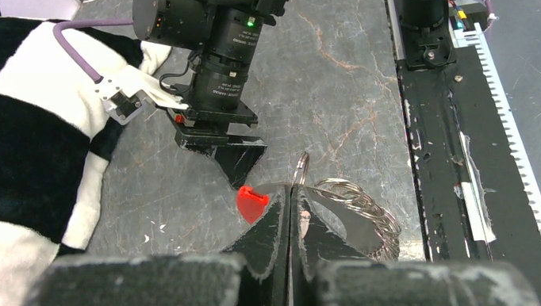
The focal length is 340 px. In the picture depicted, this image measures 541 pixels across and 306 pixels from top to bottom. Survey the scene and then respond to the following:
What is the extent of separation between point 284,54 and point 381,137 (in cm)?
23.3

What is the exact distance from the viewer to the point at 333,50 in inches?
21.85

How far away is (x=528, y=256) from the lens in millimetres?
329

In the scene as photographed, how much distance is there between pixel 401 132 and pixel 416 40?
16.2cm

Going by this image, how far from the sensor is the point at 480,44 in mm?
478

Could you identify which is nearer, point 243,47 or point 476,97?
point 243,47

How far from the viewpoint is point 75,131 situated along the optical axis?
494 millimetres

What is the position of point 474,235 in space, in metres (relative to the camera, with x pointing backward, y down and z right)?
(-0.355, 0.090, 0.221)

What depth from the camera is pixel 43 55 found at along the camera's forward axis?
493 millimetres

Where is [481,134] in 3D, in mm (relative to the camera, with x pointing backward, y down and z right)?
(-408, -23, 263)

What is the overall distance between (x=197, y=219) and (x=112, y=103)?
19.8 centimetres

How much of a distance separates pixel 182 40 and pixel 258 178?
217mm

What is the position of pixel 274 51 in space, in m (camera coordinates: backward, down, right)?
(-0.591, -0.176, 0.008)

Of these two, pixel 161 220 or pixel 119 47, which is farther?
pixel 119 47

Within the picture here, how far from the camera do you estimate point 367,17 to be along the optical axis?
57.1cm

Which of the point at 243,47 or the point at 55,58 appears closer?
the point at 243,47

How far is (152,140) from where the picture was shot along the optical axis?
0.559 meters

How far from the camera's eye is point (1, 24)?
1.661 feet

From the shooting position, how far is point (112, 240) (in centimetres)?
48.3

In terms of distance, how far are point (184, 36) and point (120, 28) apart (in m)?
0.537

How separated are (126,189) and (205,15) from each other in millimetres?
319

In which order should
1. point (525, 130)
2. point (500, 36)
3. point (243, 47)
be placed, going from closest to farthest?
1. point (243, 47)
2. point (525, 130)
3. point (500, 36)

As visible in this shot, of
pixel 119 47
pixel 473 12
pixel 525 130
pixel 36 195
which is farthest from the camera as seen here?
pixel 119 47
